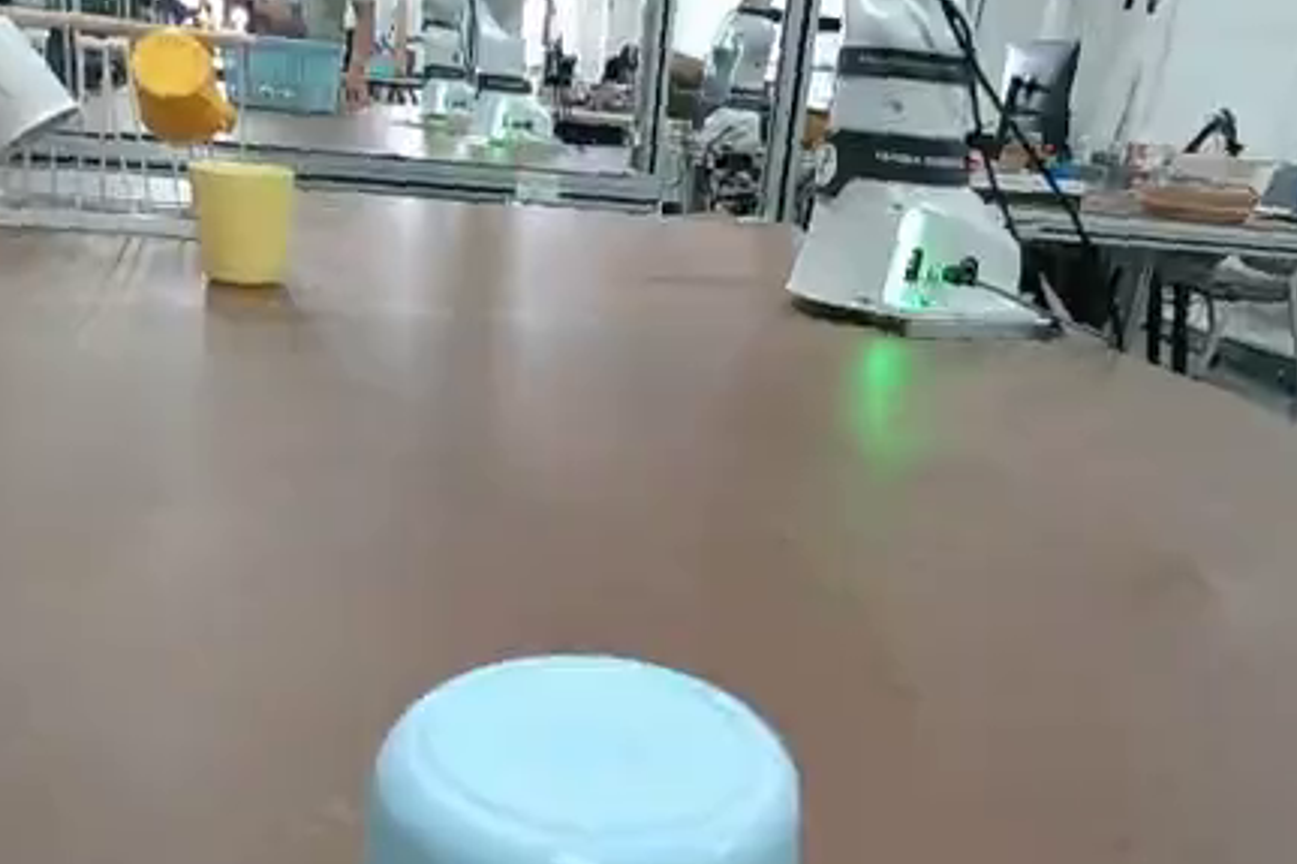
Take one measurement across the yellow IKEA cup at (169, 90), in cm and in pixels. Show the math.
True size ~ 7.0 cm
Opposite edges: (139, 102), (215, 73)
Apparent size = sqrt((215 - 139)**2 + (102 - 73)**2) = 81 px
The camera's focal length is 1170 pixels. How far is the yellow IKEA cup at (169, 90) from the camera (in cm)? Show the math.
Distance from the camera = focal length * true size / apparent size = 1170 * 7.0 / 81 = 101.1 cm
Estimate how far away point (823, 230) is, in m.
0.989
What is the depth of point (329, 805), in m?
0.283
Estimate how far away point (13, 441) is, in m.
0.503
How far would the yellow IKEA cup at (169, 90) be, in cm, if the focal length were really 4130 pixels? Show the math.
Distance from the camera = focal length * true size / apparent size = 4130 * 7.0 / 81 = 356.9 cm
